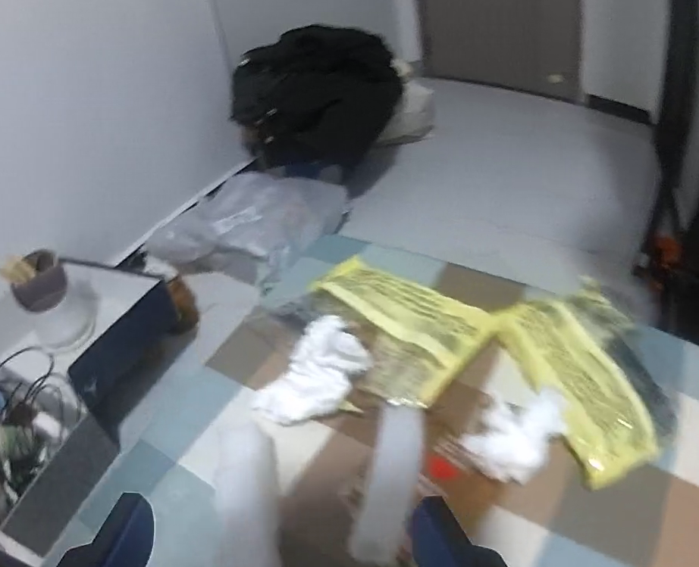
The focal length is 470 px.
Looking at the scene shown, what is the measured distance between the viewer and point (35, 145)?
77.4 centimetres

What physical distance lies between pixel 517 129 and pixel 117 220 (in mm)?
1494

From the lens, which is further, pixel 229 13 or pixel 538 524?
pixel 229 13

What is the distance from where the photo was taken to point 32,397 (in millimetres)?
642

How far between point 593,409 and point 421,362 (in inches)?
3.90

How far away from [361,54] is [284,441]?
1141mm

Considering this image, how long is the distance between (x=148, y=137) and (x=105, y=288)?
424mm

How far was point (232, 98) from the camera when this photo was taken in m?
1.148

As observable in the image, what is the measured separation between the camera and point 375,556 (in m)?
0.160

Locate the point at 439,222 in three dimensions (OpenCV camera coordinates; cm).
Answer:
(23.2, -16.1, 118.9)

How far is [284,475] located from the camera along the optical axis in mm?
222

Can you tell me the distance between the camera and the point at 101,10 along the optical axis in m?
0.812

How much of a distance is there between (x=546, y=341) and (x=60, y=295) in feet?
2.479

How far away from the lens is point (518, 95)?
212.5cm

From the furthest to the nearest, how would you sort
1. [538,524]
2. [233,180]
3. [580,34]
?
1. [580,34]
2. [233,180]
3. [538,524]

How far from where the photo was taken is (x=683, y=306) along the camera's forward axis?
2.769ft

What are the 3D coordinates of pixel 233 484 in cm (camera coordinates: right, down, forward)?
(-5.3, 9.1, 19.4)

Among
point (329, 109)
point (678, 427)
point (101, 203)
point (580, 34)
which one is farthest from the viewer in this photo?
point (580, 34)

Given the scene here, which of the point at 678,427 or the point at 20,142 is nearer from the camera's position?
the point at 678,427

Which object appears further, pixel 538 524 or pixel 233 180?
pixel 233 180

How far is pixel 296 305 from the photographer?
0.323 meters

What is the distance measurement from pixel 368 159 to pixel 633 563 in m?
1.454

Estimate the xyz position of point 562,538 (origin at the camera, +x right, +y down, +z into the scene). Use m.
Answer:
(0.108, 0.115, 0.184)
